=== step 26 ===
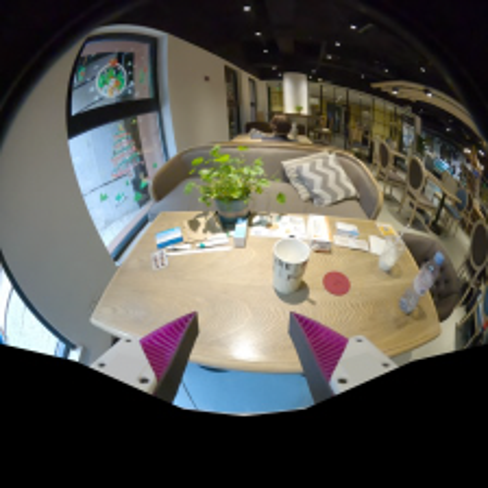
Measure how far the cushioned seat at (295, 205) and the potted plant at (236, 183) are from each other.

approximately 76.9 cm

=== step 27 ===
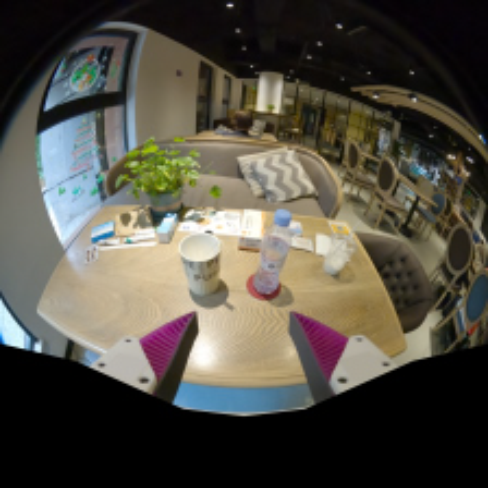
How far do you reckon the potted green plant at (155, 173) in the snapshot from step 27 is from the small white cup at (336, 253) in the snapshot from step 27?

approximately 61.9 cm

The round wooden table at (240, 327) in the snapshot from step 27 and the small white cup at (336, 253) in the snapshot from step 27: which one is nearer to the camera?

the round wooden table

